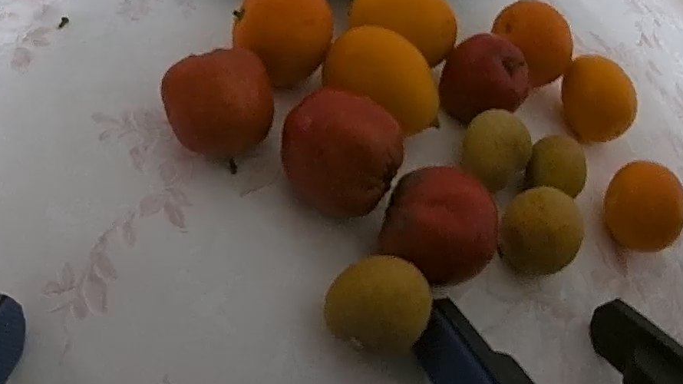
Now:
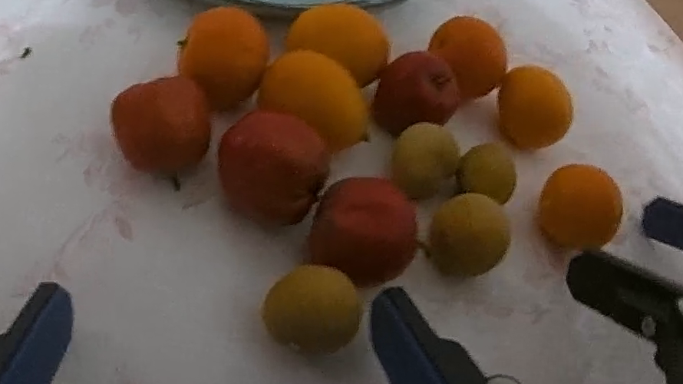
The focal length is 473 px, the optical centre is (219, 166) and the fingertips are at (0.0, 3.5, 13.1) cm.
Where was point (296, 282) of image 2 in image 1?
[358, 275]
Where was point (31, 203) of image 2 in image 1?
[70, 186]
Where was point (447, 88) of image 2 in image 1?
[518, 73]
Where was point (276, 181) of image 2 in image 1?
[348, 167]
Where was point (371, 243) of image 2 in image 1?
[453, 238]
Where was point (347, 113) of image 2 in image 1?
[418, 95]
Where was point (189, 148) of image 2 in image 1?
[250, 128]
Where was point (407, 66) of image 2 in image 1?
[477, 48]
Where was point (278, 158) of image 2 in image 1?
[351, 142]
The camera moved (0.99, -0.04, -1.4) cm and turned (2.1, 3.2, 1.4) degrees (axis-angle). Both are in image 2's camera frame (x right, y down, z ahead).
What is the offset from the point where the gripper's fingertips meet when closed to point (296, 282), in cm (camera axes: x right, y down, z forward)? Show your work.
Same point in image 1: (358, 275)
Lens distortion: too large to triangulate
Depth ≈ 11.2 cm
Right of the camera = (x - centre x) · depth / focal length = (296 - 219) · 11.2 / 473 = 1.8 cm
Down from the camera = (y - centre y) · depth / focal length = (282 - 166) · 11.2 / 473 = 2.7 cm
Offset = (right, down, depth) - fingertips = (1.8, 2.7, 11.2) - (0.0, 3.5, 13.1) = (1.8, -0.8, -1.9) cm
Is that point where the fingertips would close? maybe
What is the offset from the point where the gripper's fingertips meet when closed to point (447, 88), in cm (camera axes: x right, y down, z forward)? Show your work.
Same point in image 1: (518, 73)
Lens distortion: too large to triangulate
Depth ≈ 15.1 cm
Right of the camera ≈ 8.0 cm
Down from the camera ≈ -2.7 cm
Offset = (right, down, depth) - fingertips = (8.0, -2.7, 15.1) - (0.0, 3.5, 13.1) = (8.0, -6.2, 2.0) cm
Is that point where the fingertips would close? no
